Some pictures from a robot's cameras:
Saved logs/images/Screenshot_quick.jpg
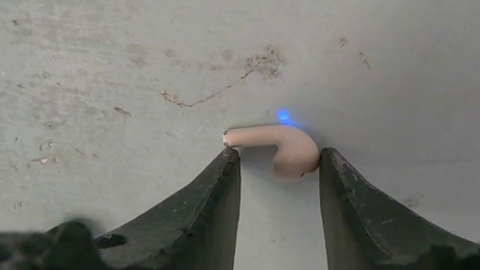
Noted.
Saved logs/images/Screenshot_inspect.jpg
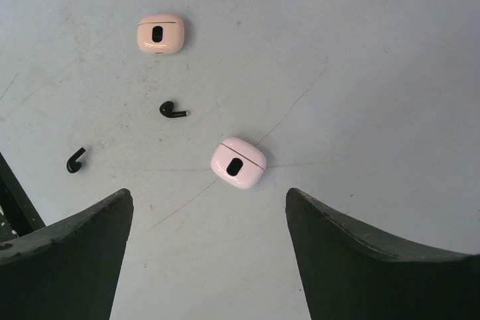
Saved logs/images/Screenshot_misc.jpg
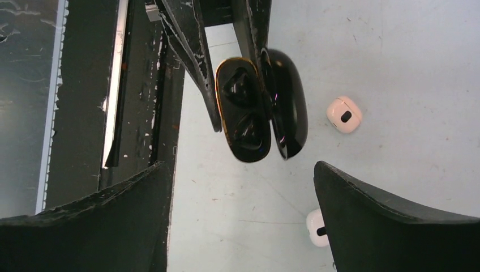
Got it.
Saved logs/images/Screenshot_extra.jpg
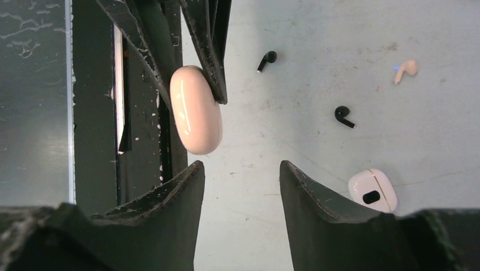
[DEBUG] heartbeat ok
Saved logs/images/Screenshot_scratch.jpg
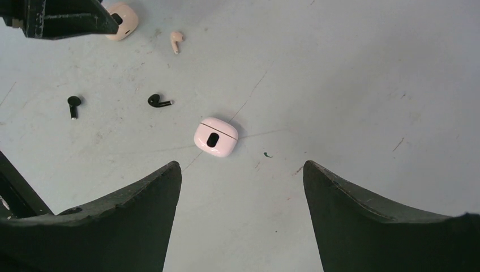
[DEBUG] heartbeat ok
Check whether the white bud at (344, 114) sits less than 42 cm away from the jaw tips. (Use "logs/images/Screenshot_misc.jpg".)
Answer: Yep
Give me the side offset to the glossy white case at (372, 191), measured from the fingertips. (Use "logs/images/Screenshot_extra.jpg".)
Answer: Close to 14.5 cm right.
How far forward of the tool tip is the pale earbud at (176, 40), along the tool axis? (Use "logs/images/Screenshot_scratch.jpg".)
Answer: 24.5 cm ahead.
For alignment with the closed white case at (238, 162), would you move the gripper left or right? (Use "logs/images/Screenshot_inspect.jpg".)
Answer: From what I can see, right.
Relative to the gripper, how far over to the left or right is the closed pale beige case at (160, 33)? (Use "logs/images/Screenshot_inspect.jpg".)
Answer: 5.3 cm left, roughly.
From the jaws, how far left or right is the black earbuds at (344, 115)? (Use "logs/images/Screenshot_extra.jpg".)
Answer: About 12.3 cm right.
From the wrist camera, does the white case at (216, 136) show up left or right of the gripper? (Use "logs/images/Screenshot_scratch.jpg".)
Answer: Hmm, left.
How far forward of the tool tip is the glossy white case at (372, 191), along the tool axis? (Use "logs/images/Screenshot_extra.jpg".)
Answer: It's 4.2 cm.
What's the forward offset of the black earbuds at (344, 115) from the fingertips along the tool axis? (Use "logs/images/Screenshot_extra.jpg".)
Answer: 12.2 cm or so.
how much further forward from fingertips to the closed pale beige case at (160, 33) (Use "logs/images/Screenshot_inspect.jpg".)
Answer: About 22.8 cm, forward only.
